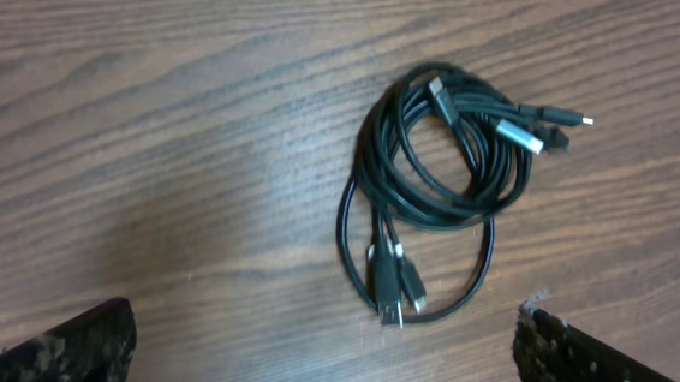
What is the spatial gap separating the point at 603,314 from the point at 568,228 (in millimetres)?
66

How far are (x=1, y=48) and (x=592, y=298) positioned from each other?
379mm

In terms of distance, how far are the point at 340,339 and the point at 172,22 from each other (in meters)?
0.200

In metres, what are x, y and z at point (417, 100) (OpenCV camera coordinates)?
(0.044, -0.051, 0.221)

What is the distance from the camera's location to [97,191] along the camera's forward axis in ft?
0.644

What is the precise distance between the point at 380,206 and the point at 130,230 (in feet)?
0.435

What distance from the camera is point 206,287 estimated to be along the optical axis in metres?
0.209

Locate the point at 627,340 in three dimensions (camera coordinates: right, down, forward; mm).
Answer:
(201, 105, 277)

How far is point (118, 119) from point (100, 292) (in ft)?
0.294

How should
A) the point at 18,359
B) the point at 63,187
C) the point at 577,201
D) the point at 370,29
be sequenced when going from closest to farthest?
the point at 18,359 → the point at 63,187 → the point at 370,29 → the point at 577,201

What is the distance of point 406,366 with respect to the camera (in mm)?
237

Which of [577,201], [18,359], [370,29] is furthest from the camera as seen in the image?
[577,201]

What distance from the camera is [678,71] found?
289 millimetres

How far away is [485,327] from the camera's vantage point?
250 mm

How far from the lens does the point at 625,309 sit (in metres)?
0.277

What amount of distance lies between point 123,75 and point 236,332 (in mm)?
150

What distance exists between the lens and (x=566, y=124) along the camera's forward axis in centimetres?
22.7

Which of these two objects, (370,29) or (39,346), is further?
(370,29)

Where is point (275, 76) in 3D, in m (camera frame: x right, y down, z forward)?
(-0.036, -0.065, 0.219)

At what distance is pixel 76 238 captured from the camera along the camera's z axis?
0.636ft

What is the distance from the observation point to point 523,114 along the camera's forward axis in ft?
0.750

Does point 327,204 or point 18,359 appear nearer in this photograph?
point 18,359
